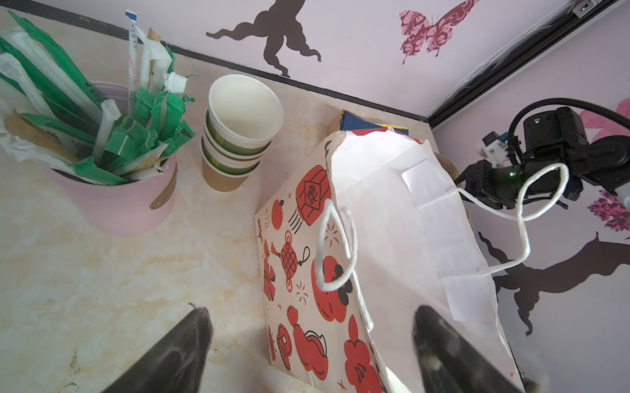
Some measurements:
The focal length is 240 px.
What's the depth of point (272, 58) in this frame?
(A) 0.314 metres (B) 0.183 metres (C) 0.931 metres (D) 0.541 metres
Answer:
D
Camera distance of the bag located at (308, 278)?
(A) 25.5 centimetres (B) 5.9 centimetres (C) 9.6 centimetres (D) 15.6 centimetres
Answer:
A
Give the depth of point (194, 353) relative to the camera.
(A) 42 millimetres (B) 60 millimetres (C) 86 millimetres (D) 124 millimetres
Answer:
C
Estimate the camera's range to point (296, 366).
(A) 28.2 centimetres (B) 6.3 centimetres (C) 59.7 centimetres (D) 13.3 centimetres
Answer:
A
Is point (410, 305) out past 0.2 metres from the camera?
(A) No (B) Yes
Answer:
B
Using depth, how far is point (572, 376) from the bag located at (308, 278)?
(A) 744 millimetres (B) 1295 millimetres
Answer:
A
